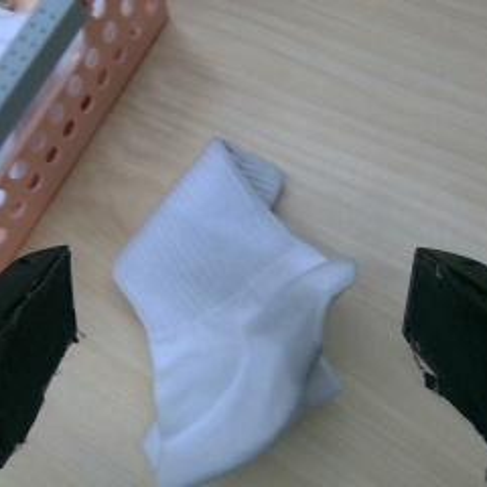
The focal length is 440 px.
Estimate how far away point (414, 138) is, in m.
0.205
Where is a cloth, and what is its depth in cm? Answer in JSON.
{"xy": [228, 287], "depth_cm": 17.9}
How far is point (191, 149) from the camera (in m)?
0.221
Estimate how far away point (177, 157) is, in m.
0.221
